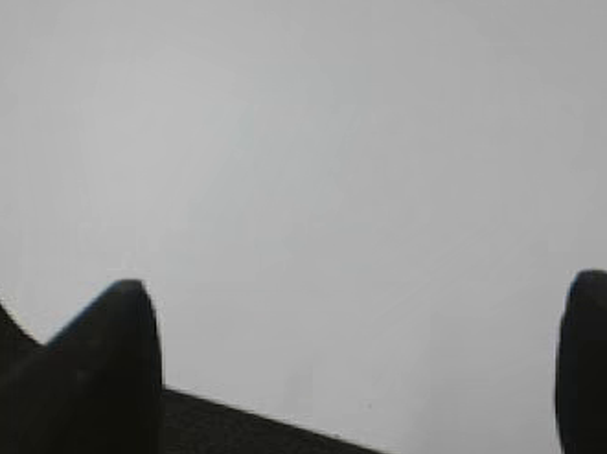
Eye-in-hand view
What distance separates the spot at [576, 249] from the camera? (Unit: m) 0.323 m
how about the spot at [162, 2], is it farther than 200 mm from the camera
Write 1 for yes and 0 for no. 1
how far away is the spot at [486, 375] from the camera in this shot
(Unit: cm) 31.2 cm
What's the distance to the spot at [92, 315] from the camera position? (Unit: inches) 4.3 in
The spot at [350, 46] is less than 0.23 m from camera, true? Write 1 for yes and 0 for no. 0
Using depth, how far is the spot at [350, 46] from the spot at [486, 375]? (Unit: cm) 13.2 cm
